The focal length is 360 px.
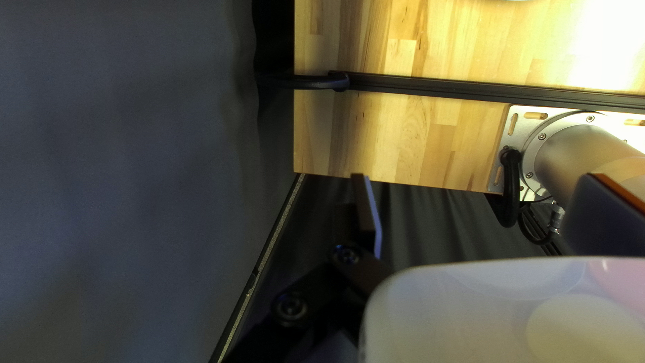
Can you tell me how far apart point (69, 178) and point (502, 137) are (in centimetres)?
48.4

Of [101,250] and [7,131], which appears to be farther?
[101,250]

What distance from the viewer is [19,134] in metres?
0.239

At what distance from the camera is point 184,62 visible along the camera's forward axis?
405 millimetres

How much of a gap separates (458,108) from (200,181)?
35.2cm

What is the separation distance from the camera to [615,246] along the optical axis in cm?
12.2

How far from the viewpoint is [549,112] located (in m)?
0.448

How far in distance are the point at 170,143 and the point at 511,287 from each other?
0.392 m

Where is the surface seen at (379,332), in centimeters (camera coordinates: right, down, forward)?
(1.1, 2.7, 6.8)

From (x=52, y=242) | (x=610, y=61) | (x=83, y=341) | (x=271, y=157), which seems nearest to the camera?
(x=52, y=242)

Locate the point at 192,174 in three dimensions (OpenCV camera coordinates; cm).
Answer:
(-16.1, -1.8, 44.8)

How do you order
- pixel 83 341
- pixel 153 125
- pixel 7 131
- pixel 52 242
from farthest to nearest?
1. pixel 153 125
2. pixel 83 341
3. pixel 52 242
4. pixel 7 131

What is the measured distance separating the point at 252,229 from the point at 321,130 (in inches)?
9.93

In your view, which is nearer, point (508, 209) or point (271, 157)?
point (508, 209)

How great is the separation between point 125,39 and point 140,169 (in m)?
0.120

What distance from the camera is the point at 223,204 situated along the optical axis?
0.539 m

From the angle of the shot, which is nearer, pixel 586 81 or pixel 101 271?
pixel 101 271

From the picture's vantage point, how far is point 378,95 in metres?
0.478

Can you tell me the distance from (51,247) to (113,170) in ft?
0.267

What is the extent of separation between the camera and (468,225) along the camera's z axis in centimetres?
70.9

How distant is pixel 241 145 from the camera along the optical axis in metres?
0.572

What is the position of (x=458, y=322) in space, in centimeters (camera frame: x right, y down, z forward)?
(2.5, 2.5, 6.6)

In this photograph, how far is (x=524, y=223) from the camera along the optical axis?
0.526m
